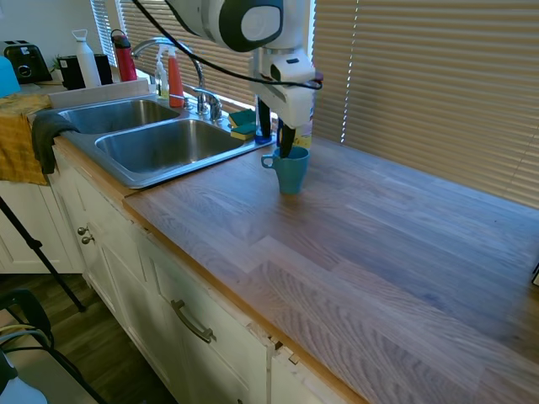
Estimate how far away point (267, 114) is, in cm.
71.2
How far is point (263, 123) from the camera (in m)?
0.721
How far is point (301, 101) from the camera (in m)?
0.561
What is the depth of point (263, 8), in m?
0.464
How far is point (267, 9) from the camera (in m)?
0.468
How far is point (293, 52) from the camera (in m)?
0.556
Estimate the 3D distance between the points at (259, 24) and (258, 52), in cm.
9.0
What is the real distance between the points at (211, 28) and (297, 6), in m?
0.141
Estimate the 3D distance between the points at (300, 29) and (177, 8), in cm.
20.0
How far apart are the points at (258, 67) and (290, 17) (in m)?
0.098
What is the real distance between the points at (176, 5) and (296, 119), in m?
0.259
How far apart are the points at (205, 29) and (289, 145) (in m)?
0.264
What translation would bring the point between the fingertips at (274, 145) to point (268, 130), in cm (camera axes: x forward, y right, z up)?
1.8, -1.5, 3.5
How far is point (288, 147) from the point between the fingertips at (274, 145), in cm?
5.7
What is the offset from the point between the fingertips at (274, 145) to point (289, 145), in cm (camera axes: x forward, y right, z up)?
-5.3, 2.8, -0.9
